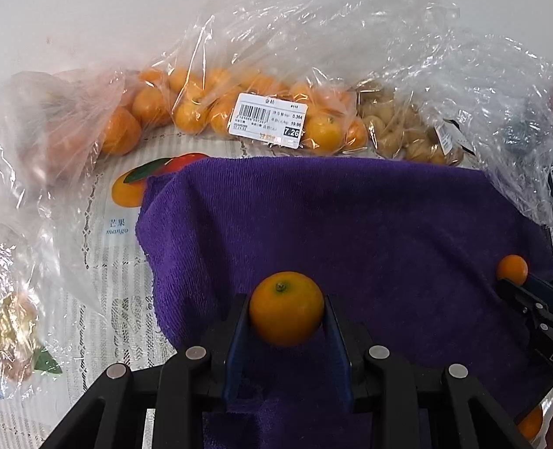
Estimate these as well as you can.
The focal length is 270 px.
**I'm wondering how far point (201, 143) is from point (494, 264). [mm]**
282mm

**Depth check: is point (170, 293) in front of point (172, 62) from the camera's point of view?**
yep

**Report the point-to-point distance between point (116, 123) and point (170, 293). [mm]**
150mm

**Guess how far point (202, 106) is from the lens. [mm]**
198mm

**i need the depth for point (201, 143)
[mm]**
212mm

